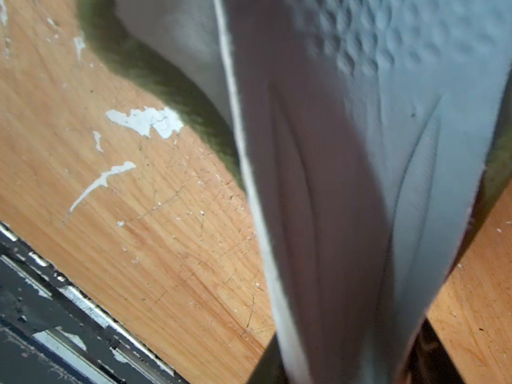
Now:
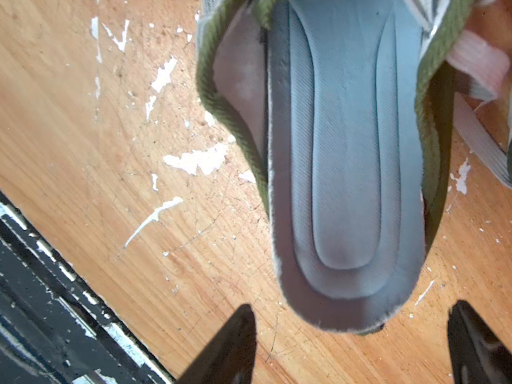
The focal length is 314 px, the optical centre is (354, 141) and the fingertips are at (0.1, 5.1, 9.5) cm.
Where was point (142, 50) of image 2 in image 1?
out of view
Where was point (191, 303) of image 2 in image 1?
[155, 276]
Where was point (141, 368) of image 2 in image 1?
[105, 329]
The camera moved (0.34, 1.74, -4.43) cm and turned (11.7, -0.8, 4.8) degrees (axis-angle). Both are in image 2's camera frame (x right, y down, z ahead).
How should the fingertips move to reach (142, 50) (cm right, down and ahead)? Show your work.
In image 1: out of view, so can't triangulate
Depth: about 17.4 cm
Right of the camera: about -11.8 cm
Down from the camera: about -4.7 cm
Offset = (right, down, depth) - fingertips = (-11.8, -4.7, 17.4) - (0.1, 5.1, 9.5) = (-11.9, -9.8, 7.9) cm
Between the fingers? no
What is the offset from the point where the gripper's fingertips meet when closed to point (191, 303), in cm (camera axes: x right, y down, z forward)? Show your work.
In image 1: (155, 276)
Lens distortion: small
Corrected for the turn = (155, 276) rotated by (-11.7, 0.8, -4.8) degrees = (153, 378)
Disparity in y = 378 - 303 = 75 px
Pixels from centre = 378 - 141 = 237 px
Depth = (focal length * move down - pixels from centre * move ahead) / disparity = (314 * 1.74 - 237 * (-4.43)) / 75 = (546.36 - (-1049.91)) / 75 = 1596.27 / 75 = 21.3 cm
Right of the camera: about -11.1 cm
Down from the camera: about 10.3 cm
Offset = (right, down, depth) - fingertips = (-11.1, 10.3, 21.3) - (0.1, 5.1, 9.5) = (-11.2, 5.2, 11.8) cm
Between the fingers? no
